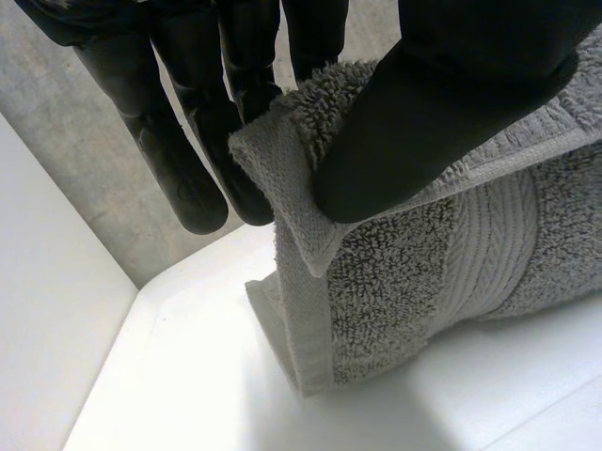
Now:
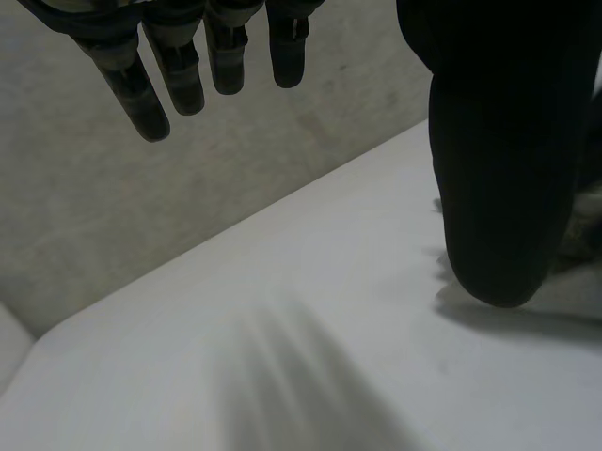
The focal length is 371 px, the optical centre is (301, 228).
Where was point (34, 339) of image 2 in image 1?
[138, 289]
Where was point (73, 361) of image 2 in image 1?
[180, 303]
